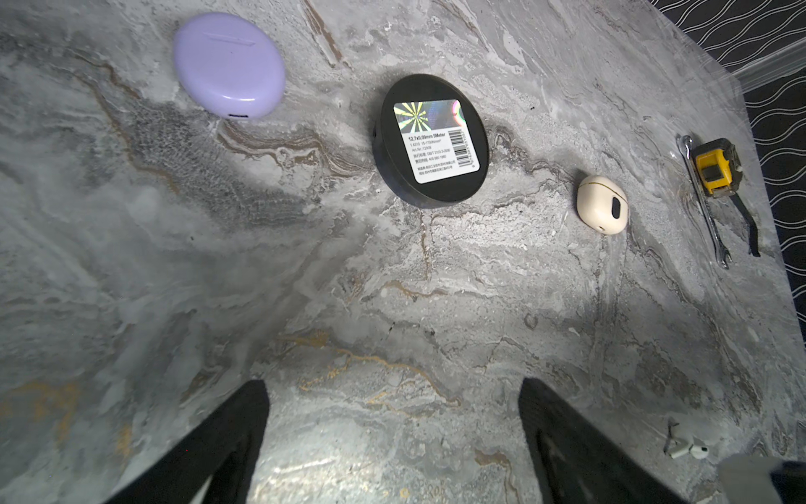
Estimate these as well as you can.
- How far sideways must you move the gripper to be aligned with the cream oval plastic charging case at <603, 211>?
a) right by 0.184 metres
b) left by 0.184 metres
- a
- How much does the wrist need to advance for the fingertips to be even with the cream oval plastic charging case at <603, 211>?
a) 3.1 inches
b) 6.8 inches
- b
